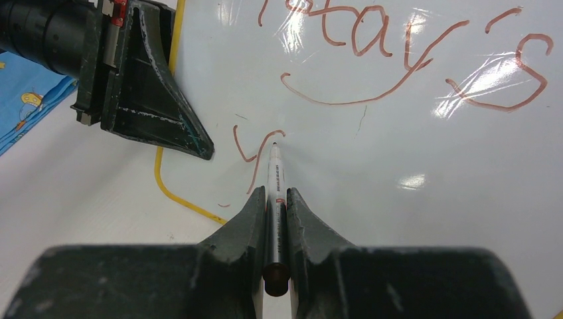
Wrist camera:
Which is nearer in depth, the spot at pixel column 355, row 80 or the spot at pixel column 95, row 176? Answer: the spot at pixel column 355, row 80
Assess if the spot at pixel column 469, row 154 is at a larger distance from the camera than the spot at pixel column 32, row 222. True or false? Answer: false
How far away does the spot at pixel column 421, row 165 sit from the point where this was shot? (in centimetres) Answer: about 19.9cm
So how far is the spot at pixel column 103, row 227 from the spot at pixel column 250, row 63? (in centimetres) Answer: about 22.8cm
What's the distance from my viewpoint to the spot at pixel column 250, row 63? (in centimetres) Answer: about 21.2cm
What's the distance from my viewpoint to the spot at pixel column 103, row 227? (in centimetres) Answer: about 29.3cm
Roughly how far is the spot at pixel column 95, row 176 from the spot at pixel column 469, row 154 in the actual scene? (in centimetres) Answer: about 35.6cm
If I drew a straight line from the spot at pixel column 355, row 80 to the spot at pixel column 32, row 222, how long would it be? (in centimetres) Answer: about 34.3cm
